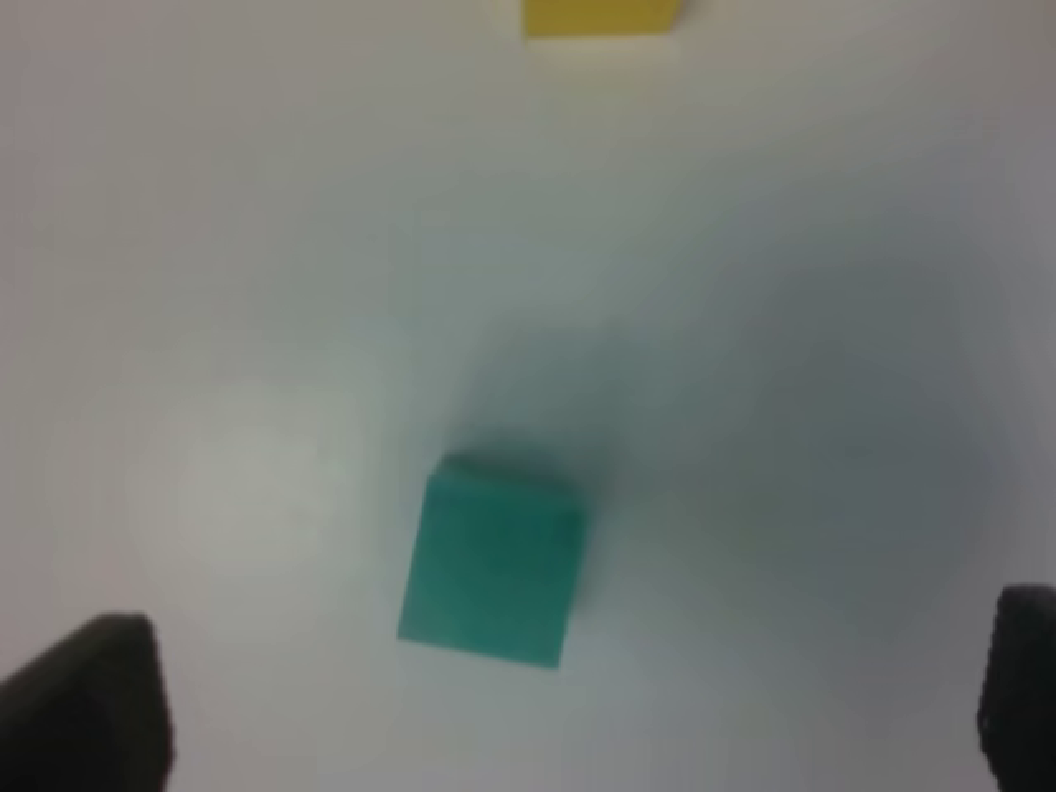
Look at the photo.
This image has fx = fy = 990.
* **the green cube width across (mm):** 40
